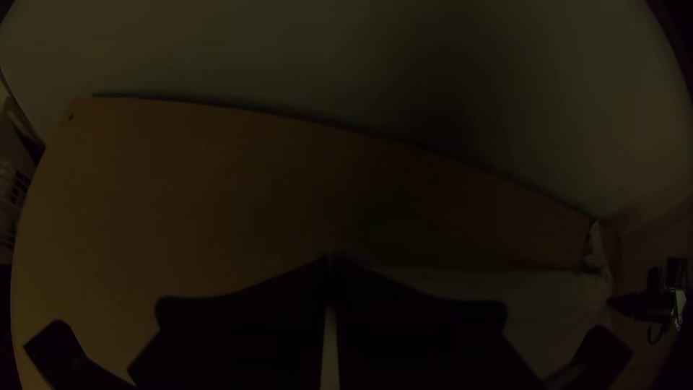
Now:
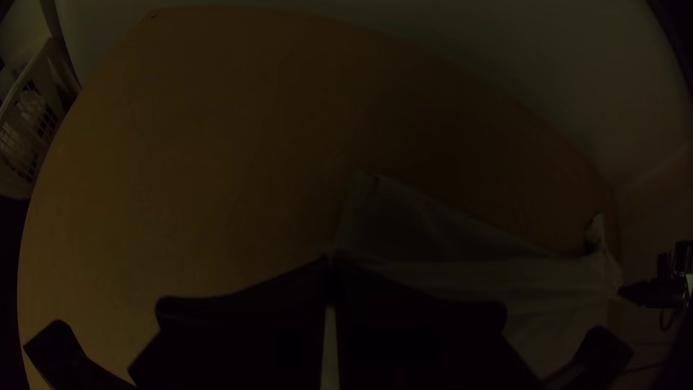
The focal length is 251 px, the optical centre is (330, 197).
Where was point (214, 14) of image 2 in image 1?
[136, 108]
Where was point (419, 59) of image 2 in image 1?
[428, 169]
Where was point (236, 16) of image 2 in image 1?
[161, 112]
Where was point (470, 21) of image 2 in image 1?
[508, 103]
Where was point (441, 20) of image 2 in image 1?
[466, 103]
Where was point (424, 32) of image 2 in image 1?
[438, 118]
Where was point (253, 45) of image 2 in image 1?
[175, 188]
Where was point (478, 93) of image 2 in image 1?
[501, 205]
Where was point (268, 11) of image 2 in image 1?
[206, 97]
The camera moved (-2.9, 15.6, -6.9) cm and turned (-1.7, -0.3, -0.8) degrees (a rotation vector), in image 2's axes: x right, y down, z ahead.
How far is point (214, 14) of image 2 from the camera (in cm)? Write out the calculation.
Same point in image 1: (136, 108)
Lens distortion: too large to triangulate
Depth by eye ≈ 24.5 cm
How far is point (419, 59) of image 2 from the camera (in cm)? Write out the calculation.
Same point in image 1: (428, 169)
Lens distortion: too large to triangulate
Depth by eye ≈ 28.5 cm
